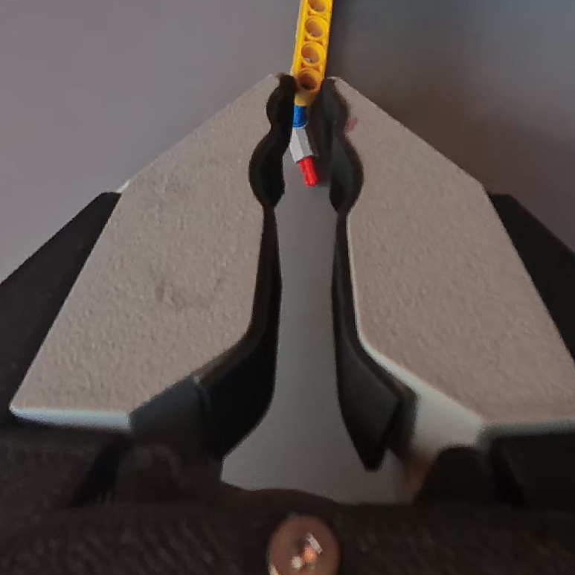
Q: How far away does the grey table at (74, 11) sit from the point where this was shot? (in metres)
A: Its depth is about 0.175 metres.
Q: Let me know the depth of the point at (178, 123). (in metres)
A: The depth is 0.171 metres.
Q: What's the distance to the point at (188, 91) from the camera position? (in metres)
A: About 0.173 metres from the camera.
